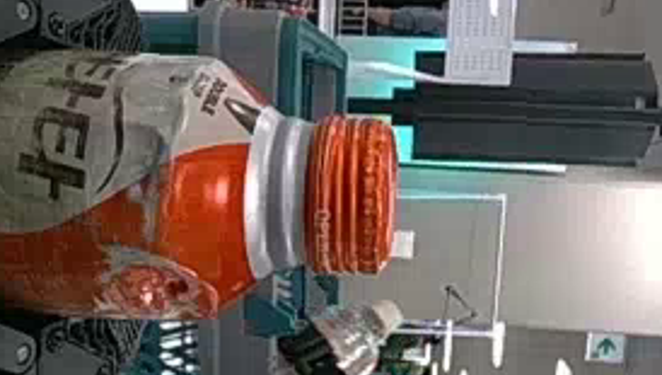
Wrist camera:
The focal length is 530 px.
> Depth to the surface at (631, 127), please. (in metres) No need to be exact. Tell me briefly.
1.5 metres.
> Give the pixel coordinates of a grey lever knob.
I don't see the grey lever knob anywhere in the frame.
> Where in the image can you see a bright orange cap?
(351, 192)
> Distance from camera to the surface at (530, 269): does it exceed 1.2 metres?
yes
